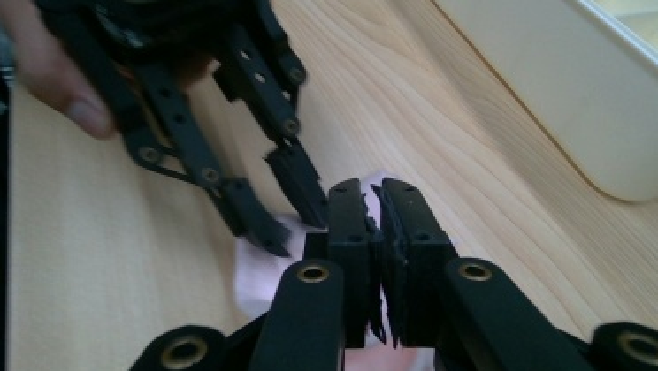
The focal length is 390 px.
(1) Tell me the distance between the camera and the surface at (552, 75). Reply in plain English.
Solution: 23 cm from the camera.
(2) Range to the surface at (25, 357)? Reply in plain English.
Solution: 15 cm.
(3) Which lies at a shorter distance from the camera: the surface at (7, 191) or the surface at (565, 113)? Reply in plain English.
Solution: The surface at (7, 191) is nearer.
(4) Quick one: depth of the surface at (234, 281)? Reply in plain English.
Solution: Its depth is about 18 cm.
